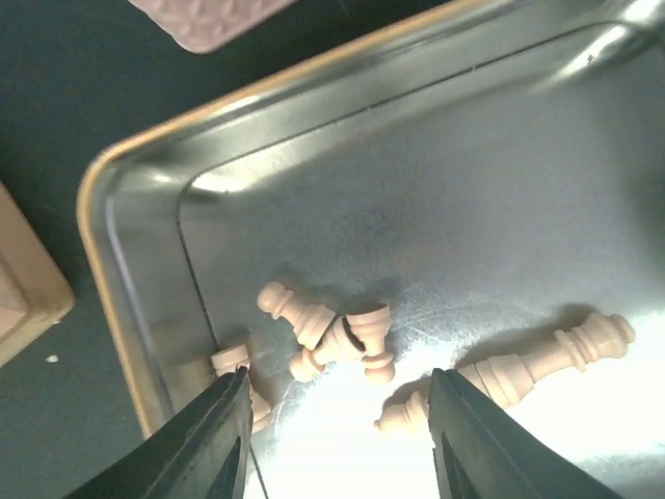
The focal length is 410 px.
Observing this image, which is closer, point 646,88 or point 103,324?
point 646,88

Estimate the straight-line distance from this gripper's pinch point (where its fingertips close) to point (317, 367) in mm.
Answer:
57

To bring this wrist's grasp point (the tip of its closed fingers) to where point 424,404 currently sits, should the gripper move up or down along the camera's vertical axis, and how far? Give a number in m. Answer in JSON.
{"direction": "down", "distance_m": 0.020}

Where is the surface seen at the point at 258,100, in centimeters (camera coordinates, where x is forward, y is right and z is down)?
(10.5, -1.8, -3.9)

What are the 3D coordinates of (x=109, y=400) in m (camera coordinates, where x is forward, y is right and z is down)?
(0.178, -0.096, 0.066)

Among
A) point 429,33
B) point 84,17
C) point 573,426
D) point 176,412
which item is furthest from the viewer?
point 84,17

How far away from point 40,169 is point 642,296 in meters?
0.242

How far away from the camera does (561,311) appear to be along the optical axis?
0.466ft

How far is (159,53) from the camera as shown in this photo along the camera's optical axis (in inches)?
6.46

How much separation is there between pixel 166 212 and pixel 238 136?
0.046m

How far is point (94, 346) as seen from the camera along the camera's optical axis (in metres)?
0.177

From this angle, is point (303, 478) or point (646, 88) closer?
point (646, 88)

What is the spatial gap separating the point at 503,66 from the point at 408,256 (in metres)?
0.074

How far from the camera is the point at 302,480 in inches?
6.36

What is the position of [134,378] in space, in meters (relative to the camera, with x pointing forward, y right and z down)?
(0.112, -0.054, 0.036)

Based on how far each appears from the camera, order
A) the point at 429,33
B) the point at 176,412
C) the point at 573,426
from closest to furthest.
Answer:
1. the point at 429,33
2. the point at 176,412
3. the point at 573,426

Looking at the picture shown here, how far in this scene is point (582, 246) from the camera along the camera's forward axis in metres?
0.140

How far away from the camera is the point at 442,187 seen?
5.77 inches

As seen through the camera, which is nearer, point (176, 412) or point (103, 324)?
point (176, 412)

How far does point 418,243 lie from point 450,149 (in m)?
0.036

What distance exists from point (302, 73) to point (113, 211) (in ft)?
0.225

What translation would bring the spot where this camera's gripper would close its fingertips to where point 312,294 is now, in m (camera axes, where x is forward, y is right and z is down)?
(0.061, -0.009, -0.016)

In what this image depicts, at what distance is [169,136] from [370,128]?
7.2cm

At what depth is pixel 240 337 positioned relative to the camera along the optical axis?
16.2 centimetres

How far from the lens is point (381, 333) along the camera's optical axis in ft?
0.464

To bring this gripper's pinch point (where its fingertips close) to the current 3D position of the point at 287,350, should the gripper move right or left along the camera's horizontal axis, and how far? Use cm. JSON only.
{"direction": "left", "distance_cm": 1.9}

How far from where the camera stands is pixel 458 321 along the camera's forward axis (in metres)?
0.149
